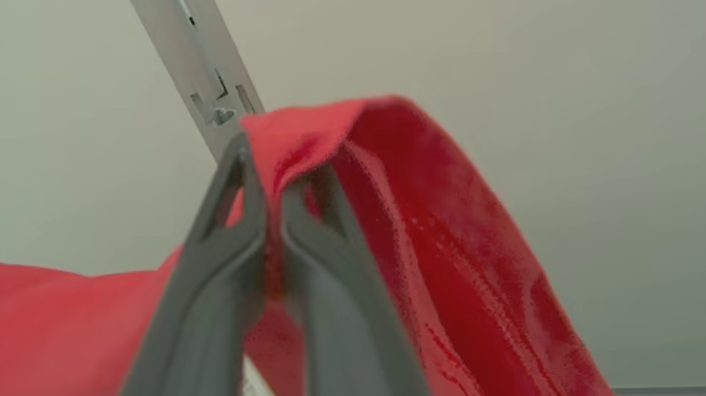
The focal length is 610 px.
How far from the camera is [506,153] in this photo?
0.54m

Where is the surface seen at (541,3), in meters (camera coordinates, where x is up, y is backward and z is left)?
(0.143, -0.459, -0.138)

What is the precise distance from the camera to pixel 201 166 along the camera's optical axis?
61.7cm

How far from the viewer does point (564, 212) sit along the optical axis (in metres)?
0.57

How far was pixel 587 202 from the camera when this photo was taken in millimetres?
558

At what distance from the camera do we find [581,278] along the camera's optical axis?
2.000 ft

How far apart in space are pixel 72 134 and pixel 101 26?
0.14 meters

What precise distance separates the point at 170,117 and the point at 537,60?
33.5 cm

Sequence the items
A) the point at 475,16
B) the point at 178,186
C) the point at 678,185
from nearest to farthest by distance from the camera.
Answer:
the point at 475,16 < the point at 678,185 < the point at 178,186

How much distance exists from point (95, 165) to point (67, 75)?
11.1 centimetres

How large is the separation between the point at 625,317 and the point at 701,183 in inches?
6.20

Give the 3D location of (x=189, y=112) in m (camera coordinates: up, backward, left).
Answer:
(0.081, -0.579, 0.157)

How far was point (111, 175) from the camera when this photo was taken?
0.65 m

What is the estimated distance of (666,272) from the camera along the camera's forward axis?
1.926 feet

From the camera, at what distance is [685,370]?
0.66 meters

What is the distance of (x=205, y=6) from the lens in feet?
1.66

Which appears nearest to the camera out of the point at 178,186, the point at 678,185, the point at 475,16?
the point at 475,16

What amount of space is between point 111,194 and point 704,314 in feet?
1.92

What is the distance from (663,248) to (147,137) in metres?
0.48

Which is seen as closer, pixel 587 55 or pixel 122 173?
pixel 587 55

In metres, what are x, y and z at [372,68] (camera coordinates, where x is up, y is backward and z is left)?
(0.108, -0.515, -0.018)

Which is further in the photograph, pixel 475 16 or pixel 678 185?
pixel 678 185
